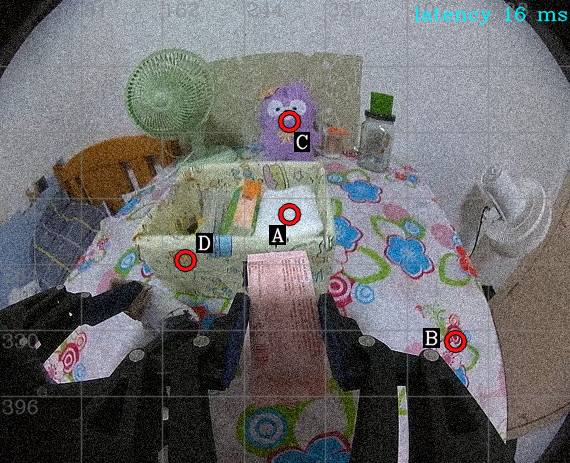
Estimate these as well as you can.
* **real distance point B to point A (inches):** 9.6
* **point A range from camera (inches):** 8.3
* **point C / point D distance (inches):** 15.8
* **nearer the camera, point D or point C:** point D
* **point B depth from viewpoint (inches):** 6.9
